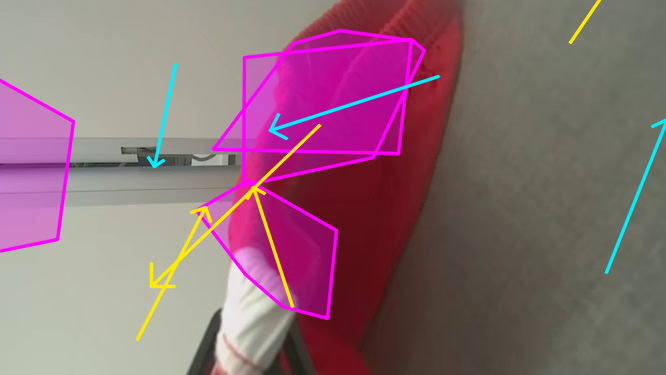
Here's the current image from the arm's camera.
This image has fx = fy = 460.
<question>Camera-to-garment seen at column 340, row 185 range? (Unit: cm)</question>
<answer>18.3 centimetres.</answer>
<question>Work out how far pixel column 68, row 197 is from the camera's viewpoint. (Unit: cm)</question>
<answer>44.9 centimetres.</answer>
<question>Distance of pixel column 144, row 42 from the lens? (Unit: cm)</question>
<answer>40.2 centimetres.</answer>
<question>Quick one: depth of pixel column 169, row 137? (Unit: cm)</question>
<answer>45.5 centimetres.</answer>
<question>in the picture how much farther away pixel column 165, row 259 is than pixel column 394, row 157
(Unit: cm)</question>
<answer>33.0 centimetres.</answer>
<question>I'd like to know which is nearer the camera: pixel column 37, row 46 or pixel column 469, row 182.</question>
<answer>Pixel column 469, row 182.</answer>
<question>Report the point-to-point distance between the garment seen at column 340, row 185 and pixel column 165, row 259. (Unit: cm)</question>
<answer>39.8 centimetres.</answer>
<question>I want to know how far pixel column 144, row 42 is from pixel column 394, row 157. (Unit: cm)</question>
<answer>30.6 centimetres.</answer>
